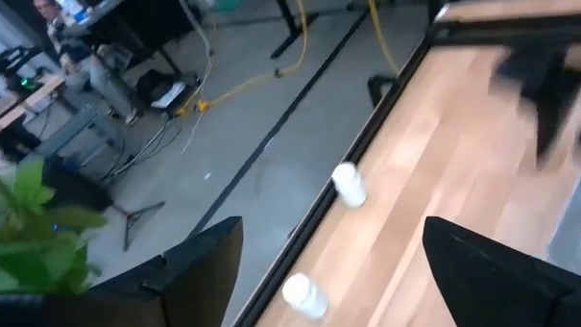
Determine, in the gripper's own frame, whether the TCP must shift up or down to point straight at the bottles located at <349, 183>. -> The gripper should go down.
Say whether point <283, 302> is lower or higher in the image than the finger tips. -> In the image, point <283, 302> appears lower than the finger tips.
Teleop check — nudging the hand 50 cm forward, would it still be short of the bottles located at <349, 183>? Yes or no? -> no
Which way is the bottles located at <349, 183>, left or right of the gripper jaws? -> Right, that's it.
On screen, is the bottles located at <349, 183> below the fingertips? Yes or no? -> No.
